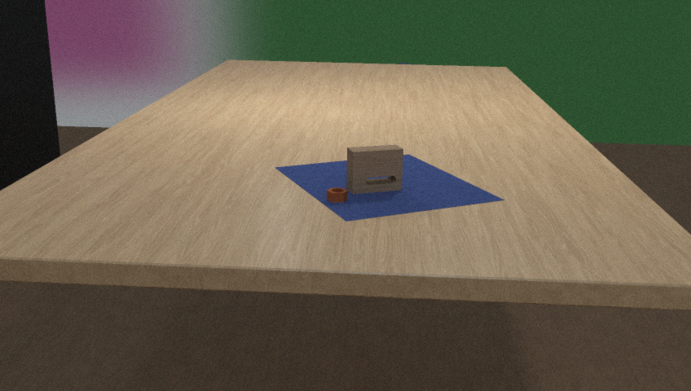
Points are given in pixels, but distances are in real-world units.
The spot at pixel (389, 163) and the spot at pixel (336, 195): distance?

101 millimeters

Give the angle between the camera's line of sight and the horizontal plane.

17°

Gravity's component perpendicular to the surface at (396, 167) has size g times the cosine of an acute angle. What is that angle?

90°

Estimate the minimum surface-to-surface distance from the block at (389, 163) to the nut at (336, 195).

21 millimeters

